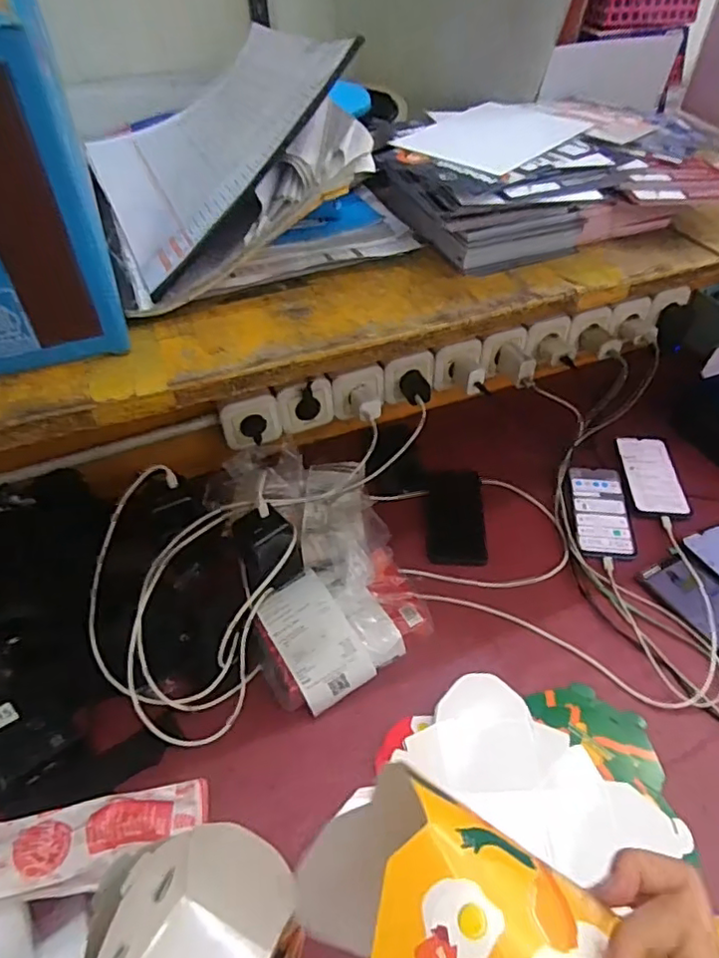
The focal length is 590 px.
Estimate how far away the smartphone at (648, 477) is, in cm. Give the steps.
Edge pixels: (637, 437), (667, 517)
True span across the view: about 12.5 cm
Span in pixels = sqrt((667 - 637)^2 + (517 - 437)^2) = 85 px
Distance = focal length * true span / span in pixels = 590 * 12.5 / 85 = 86.8 cm
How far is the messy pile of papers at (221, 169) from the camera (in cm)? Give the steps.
Edge pixels: (103, 227), (363, 42)
True span across the view: about 25.9 cm
Span in pixels = sqrt((363 - 103)^2 + (227 - 42)^2) = 319 px
Distance = focal length * true span / span in pixels = 590 * 25.9 / 319 = 47.9 cm
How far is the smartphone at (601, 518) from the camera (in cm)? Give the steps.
Edge pixels: (589, 468), (608, 557)
True span across the view: about 12.7 cm
Span in pixels = sqrt((608 - 589)^2 + (557 - 468)^2) = 91 px
Distance = focal length * true span / span in pixels = 590 * 12.7 / 91 = 82.3 cm
